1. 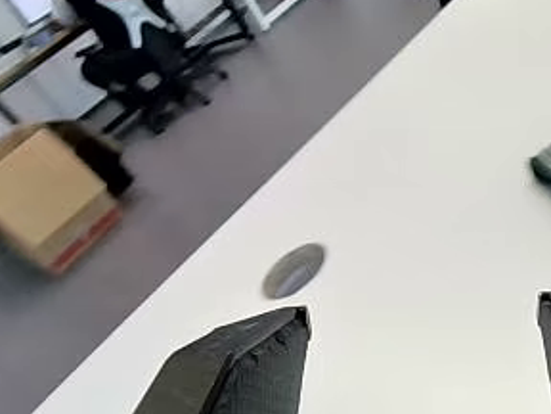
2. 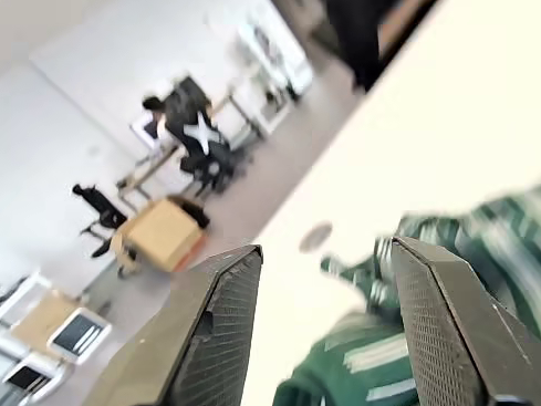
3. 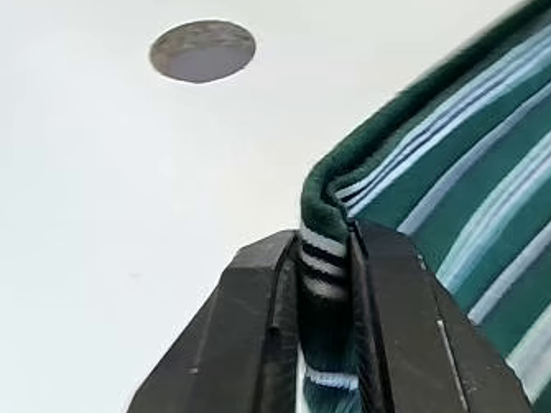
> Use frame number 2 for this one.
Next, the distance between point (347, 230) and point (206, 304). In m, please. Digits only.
0.323
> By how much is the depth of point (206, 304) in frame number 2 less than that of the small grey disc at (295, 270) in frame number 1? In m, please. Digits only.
0.367
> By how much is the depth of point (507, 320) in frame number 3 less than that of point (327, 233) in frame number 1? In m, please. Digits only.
0.300
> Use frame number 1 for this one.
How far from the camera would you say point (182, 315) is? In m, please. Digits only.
0.470
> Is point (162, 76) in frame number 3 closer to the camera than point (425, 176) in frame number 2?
yes
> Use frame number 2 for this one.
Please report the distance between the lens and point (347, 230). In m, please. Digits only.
0.373
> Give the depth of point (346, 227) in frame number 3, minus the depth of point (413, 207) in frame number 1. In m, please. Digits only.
-0.320
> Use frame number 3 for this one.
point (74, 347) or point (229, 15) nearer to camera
point (74, 347)
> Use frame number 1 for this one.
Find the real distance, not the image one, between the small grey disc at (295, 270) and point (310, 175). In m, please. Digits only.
0.137
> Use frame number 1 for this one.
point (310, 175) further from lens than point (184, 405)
yes
